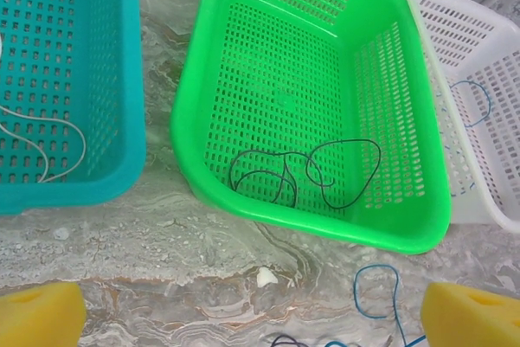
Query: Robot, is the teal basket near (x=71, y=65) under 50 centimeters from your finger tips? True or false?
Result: True
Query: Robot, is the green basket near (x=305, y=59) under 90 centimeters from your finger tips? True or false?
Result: True
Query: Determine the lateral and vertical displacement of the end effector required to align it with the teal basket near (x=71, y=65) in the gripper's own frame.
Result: Left 17.0 centimeters; up 2.8 centimeters
